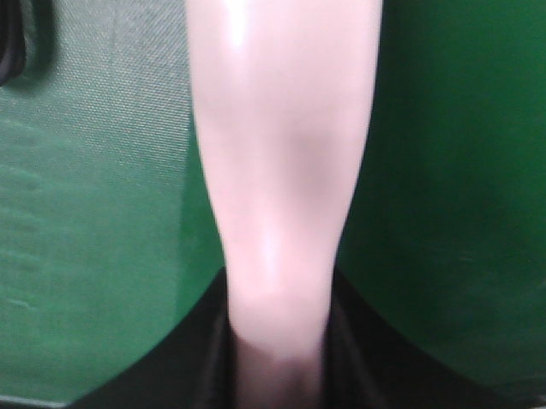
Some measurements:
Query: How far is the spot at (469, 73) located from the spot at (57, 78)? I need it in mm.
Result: 174 mm
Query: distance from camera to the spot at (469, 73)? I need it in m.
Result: Maybe 0.175 m.
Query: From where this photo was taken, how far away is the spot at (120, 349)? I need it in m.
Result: Somewhere near 0.220 m.
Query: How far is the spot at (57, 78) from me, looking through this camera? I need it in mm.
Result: Depth: 181 mm.
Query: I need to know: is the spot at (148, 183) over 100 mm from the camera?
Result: yep
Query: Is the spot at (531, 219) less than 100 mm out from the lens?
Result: nope
